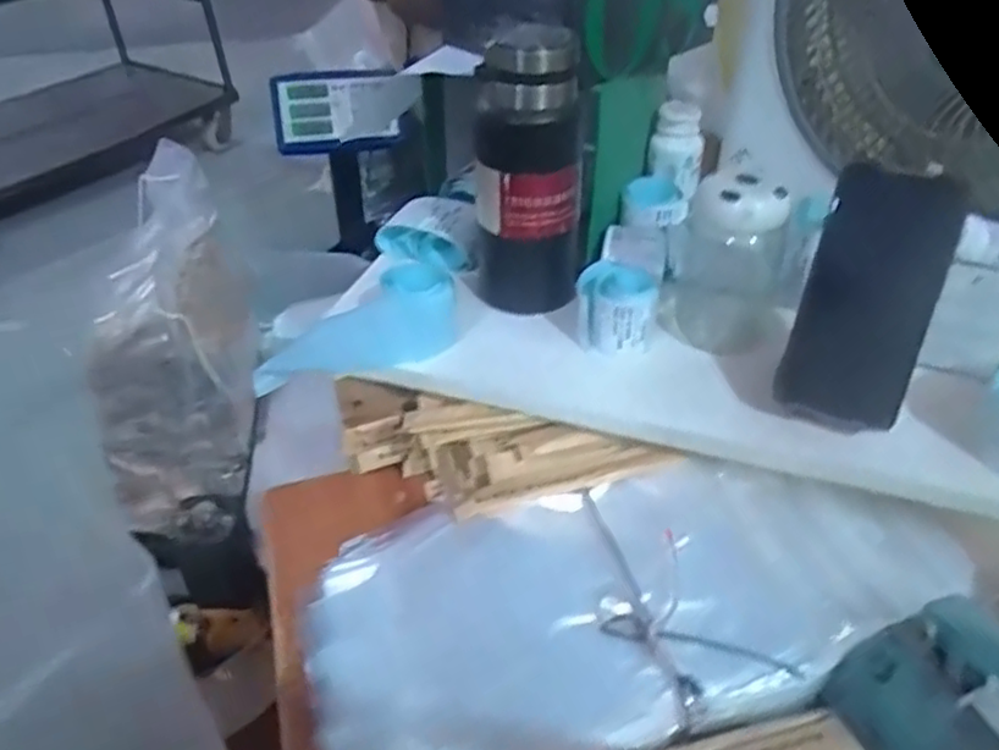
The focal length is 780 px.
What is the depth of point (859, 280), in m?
0.499
